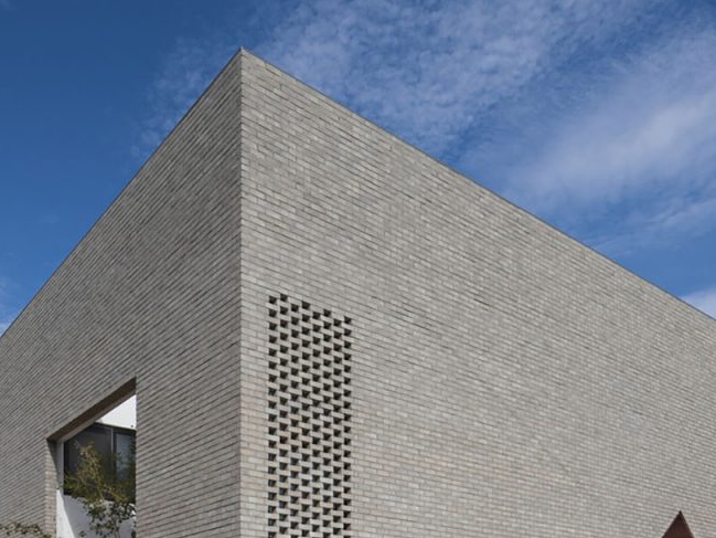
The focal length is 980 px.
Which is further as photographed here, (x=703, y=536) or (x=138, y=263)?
(x=703, y=536)

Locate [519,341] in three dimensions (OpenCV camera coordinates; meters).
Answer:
(2.42, 1.11, 14.82)

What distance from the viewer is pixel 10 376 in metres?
20.4

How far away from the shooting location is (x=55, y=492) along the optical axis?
17.5m

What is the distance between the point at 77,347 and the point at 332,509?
268 inches

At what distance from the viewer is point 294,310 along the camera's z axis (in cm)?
1166

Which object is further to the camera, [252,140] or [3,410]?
[3,410]

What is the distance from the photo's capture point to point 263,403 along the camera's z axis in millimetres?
11090

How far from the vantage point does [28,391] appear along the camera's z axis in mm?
18987

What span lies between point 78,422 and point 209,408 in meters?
5.87

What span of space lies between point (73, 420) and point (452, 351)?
6.97 m

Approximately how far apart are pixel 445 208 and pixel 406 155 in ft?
3.24

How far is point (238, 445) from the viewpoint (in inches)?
425

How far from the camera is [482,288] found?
14.3m

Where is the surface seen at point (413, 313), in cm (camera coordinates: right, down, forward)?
(73, 60, 1314)

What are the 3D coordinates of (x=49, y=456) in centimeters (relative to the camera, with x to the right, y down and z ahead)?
(-572, 347, 1770)

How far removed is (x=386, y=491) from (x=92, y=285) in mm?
6554

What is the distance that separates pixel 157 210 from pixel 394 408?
14.2 ft

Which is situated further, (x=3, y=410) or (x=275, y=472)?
(x=3, y=410)

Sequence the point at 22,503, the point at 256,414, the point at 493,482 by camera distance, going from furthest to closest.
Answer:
the point at 22,503, the point at 493,482, the point at 256,414

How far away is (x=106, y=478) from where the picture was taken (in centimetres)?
1629

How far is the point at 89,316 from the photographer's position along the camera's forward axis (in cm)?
1590

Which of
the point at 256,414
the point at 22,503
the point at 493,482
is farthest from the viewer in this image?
the point at 22,503
